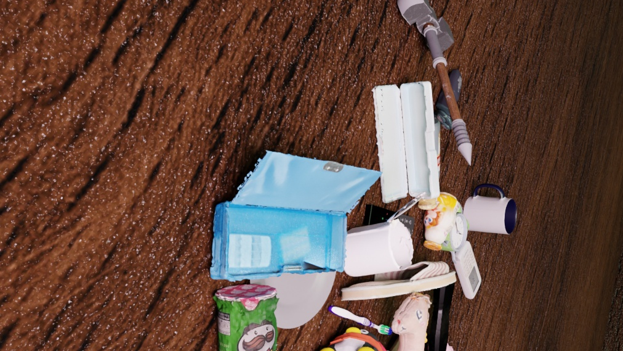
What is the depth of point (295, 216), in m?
0.692
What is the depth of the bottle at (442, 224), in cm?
108.9
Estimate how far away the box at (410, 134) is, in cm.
95.5
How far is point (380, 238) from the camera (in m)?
0.808
